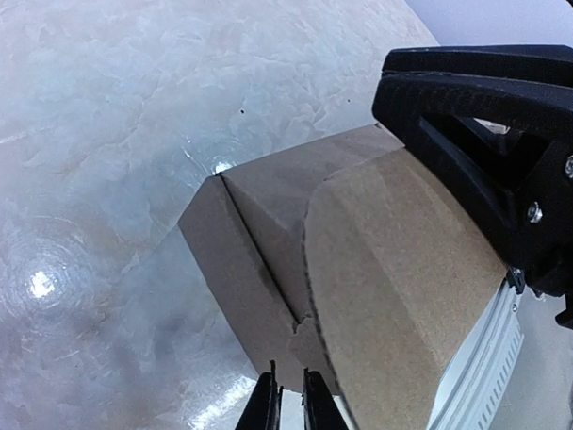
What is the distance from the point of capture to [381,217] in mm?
87

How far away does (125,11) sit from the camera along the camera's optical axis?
0.633 feet

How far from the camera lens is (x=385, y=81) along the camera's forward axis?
9.1 cm

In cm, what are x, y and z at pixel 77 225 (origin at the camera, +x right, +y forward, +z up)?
(-10.4, 14.4, -0.5)

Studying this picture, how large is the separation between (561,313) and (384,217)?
0.250 feet

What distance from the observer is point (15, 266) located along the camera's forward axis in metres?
0.121

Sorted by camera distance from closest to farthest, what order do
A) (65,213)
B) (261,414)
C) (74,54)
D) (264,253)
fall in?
1. (261,414)
2. (264,253)
3. (65,213)
4. (74,54)

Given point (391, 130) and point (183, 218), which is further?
point (183, 218)

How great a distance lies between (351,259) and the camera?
0.079 m

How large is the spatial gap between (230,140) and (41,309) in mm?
146

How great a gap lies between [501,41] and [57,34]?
61.8cm

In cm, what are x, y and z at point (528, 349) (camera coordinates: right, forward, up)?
(31.3, 32.7, -17.3)

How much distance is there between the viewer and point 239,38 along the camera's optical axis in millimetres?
238

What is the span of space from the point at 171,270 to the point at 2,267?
89 mm

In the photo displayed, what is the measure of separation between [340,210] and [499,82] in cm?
5.8

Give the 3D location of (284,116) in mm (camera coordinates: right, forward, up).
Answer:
(-2, 233, 71)

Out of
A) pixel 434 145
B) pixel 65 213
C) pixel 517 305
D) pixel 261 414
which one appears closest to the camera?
pixel 261 414

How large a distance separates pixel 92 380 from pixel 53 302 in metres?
0.041

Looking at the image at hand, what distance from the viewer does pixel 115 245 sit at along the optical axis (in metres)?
0.151

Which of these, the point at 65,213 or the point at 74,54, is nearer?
the point at 65,213

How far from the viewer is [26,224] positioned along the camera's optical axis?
13.0cm

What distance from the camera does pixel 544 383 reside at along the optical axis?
0.337 metres

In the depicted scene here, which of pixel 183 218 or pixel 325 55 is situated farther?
pixel 325 55
